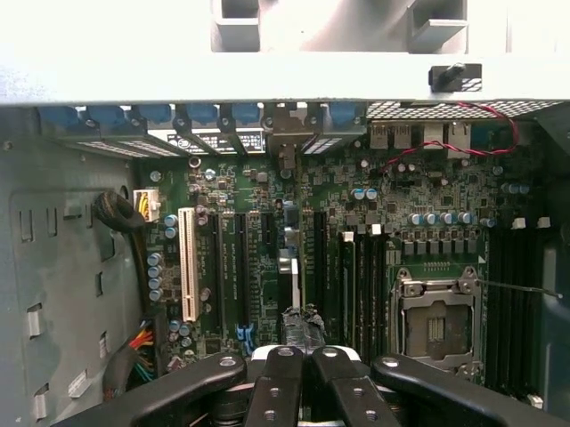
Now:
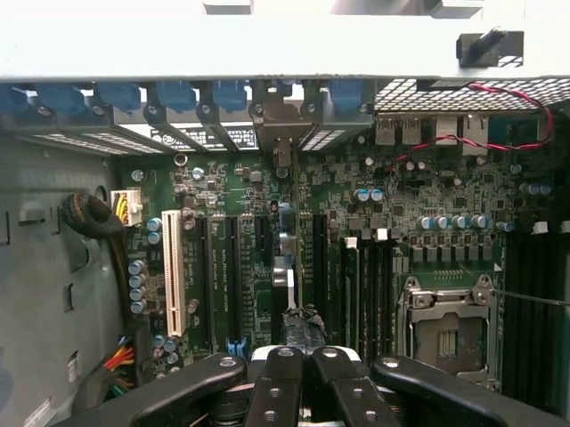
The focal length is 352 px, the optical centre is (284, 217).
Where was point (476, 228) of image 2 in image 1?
[462, 224]
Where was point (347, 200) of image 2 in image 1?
[345, 199]
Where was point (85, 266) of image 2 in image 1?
[113, 256]
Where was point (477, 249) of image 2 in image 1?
[463, 243]
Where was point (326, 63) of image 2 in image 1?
[325, 89]
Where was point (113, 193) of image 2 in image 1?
[135, 192]
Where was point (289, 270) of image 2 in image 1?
[293, 259]
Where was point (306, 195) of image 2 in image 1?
[308, 194]
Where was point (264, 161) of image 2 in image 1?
[269, 163]
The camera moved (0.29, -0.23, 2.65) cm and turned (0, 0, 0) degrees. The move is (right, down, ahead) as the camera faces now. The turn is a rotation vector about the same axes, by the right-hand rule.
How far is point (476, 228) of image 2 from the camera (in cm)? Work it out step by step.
Same point in image 1: (462, 224)
Lens distortion: small
With the camera's turn undone = (462, 224) rotated by (0, 0, 0) degrees = (462, 224)
Parallax in x = 462 − 476 = -14 px
Pixels from centre = 462 − 284 = 178 px
Depth = (focal length × move right − pixels from centre × move ahead) ÷ parallax = (352 × 0.29 − 178 × 2.65) ÷ (-14) = (102.08 − 471.7) ÷ (-14) = -369.62 ÷ (-14) = 26.4 cm
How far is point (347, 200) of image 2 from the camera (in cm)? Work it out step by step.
Same point in image 1: (345, 199)
Lens distortion: small
With the camera's turn undone = (345, 199) rotated by (0, 0, 0) degrees = (345, 199)
Parallax in x = 345 − 347 = -2 px, too small to triangulate
Estimated depth ≈ 25.0 cm
